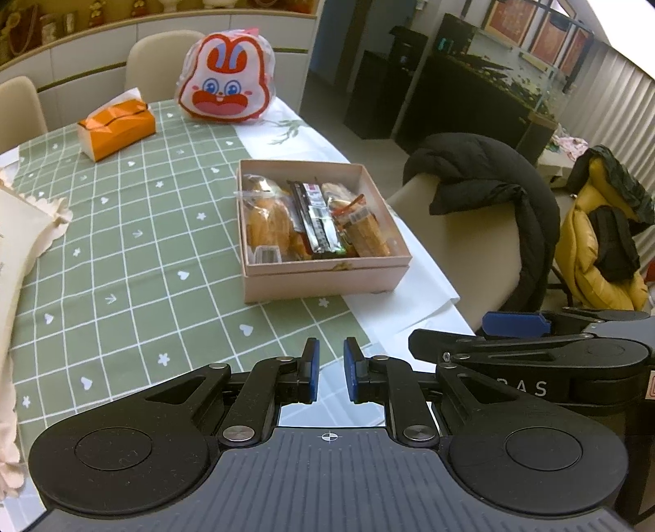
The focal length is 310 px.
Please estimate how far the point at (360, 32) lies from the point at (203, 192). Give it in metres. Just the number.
3.127
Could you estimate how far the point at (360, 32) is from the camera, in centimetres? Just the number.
245.4
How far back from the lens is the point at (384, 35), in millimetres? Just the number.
2210
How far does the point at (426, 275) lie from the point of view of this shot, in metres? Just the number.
0.429
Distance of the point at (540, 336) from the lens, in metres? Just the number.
0.173
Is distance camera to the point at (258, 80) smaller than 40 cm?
nope
